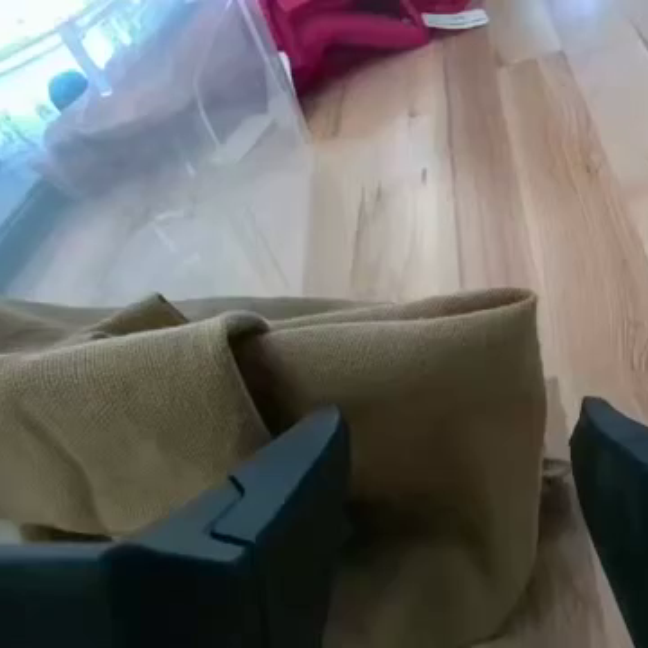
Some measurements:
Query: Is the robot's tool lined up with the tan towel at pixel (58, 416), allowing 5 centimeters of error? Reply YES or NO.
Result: NO
